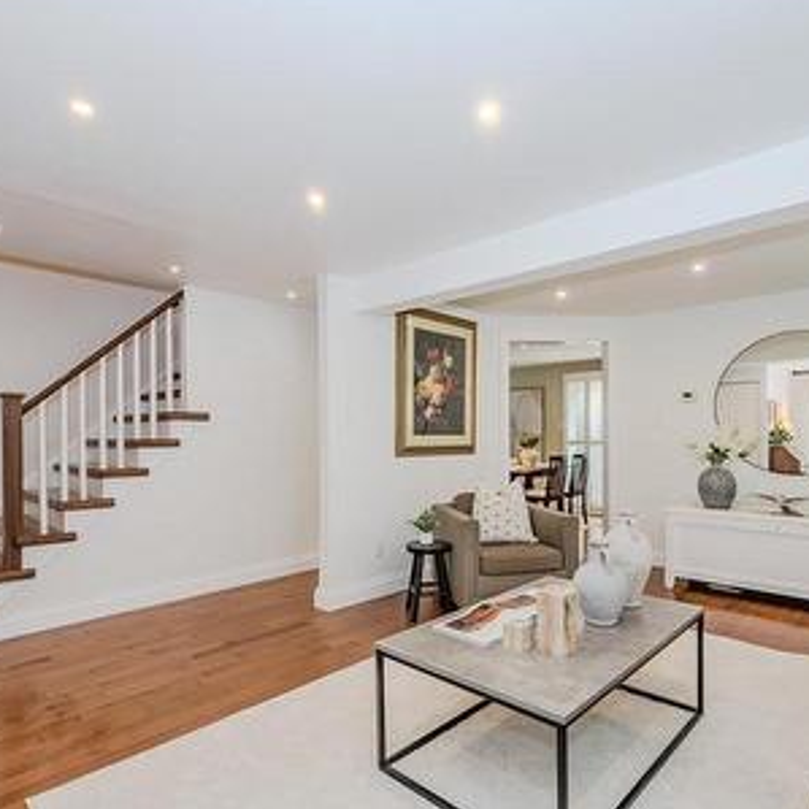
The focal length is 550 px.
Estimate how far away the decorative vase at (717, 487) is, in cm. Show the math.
Edge pixels: (718, 464), (718, 510)
Real size ~ 35.8 cm
Apparent size = 510 - 464 = 46 px
Distance from the camera = focal length * real size / apparent size = 550 * 35.8 / 46 = 428.0 cm
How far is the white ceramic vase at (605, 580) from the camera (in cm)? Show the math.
Edge pixels: (590, 546), (615, 625)
Real size ~ 32.9 cm
Apparent size = sqrt((615 - 590)**2 + (625 - 546)**2) = 83 px
Distance from the camera = focal length * real size / apparent size = 550 * 32.9 / 83 = 218.0 cm
